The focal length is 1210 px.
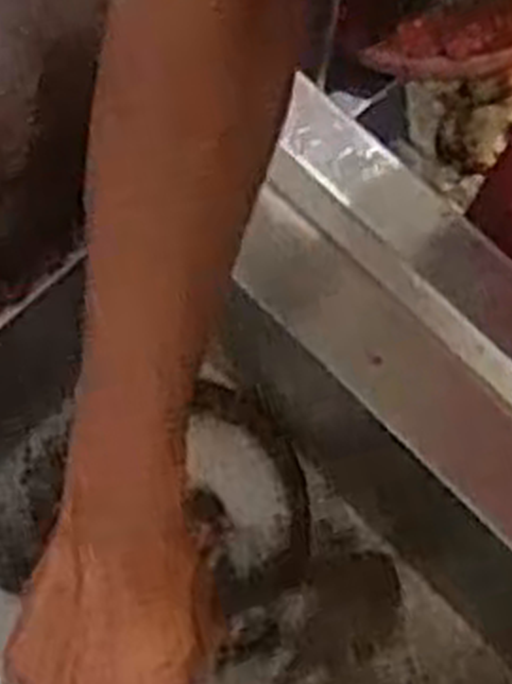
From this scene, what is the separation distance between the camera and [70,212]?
0.558 meters

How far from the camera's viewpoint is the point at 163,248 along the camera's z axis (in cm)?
43.4

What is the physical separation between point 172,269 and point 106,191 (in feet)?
0.129

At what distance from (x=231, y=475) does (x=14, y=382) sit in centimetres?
15.1

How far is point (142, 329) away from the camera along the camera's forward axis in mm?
446

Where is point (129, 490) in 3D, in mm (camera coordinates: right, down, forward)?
(-49, 56, 467)

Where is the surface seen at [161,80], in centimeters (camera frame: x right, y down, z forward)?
(-3.2, -8.9, 40.4)

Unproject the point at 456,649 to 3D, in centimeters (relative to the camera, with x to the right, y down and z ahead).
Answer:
(11.8, 18.2, 75.0)

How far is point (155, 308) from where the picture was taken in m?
0.444

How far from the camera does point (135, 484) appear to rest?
1.531ft

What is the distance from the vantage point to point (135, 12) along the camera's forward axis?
0.395 meters

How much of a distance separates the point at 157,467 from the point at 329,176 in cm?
20.5

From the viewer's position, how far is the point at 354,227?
59.8 centimetres

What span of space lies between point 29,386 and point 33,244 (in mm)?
229

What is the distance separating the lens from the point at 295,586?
29.29 inches

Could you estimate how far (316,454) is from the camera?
75.0 centimetres

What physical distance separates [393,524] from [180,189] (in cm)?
38.8
